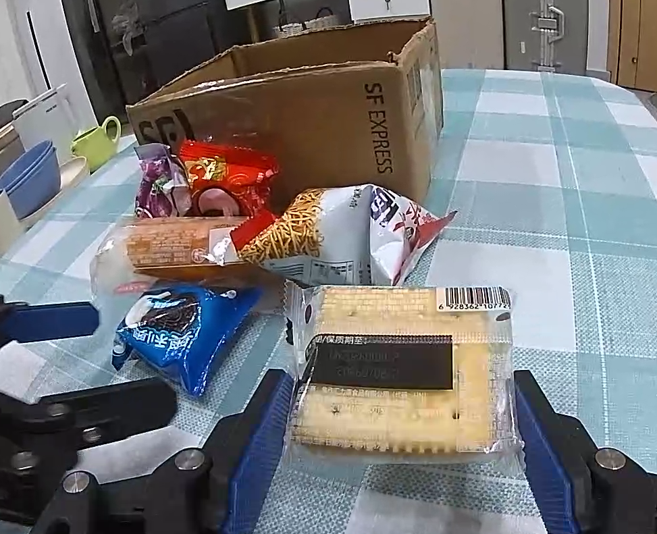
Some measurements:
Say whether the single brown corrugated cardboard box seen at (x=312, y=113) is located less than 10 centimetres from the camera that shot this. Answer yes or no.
no
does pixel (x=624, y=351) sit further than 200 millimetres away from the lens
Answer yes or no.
no
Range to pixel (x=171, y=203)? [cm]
about 23.3 centimetres
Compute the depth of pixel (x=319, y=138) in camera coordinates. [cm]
about 21.7 centimetres
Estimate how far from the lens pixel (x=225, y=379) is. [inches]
about 7.4 inches
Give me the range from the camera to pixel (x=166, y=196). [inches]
about 9.0 inches
